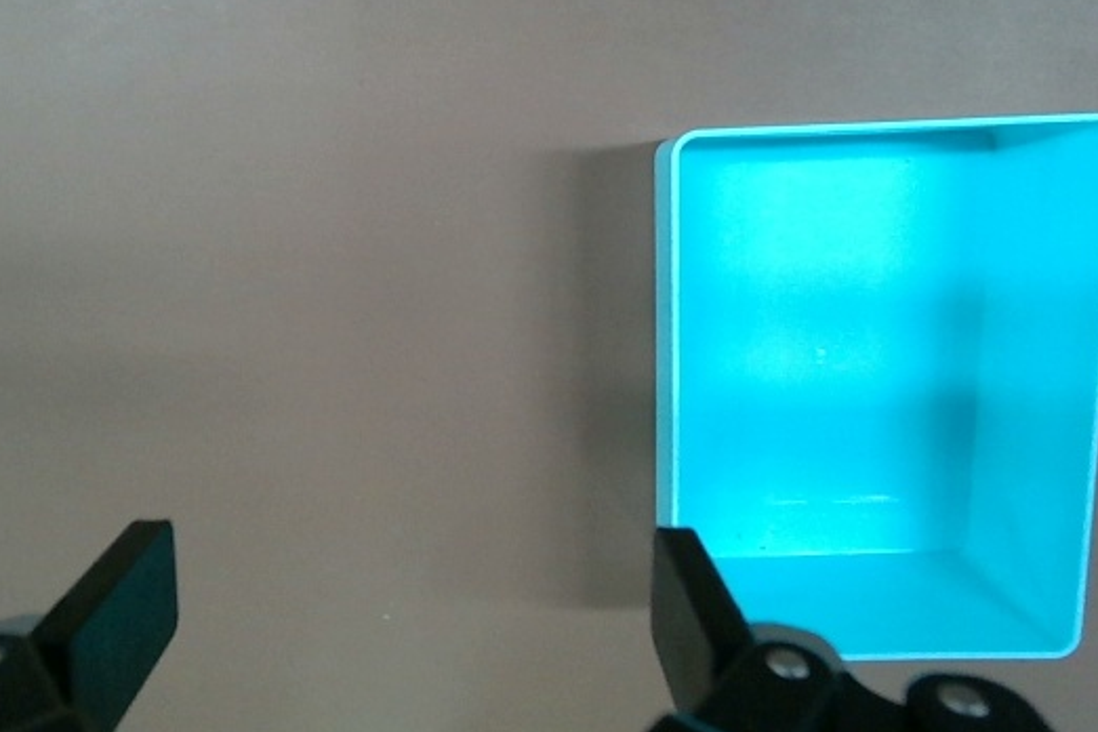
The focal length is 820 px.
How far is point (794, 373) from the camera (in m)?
0.556
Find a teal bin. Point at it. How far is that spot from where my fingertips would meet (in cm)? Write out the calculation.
Where the fingertips would meet: pixel (422, 543), depth ≈ 16.4 cm
Teal bin: pixel (884, 295), depth ≈ 54.6 cm
Forward = object depth - fingertip depth = 54.6 - 16.4 = 38.2 cm
Right of the fingertips ≈ 28.6 cm
Down from the fingertips ≈ -2.7 cm
Straight-line distance = √(forward² + right² + down²) = √(38.2² + 28.6² + (-2.7)²) = 47.8 cm
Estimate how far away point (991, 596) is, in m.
0.530
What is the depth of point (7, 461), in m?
0.587
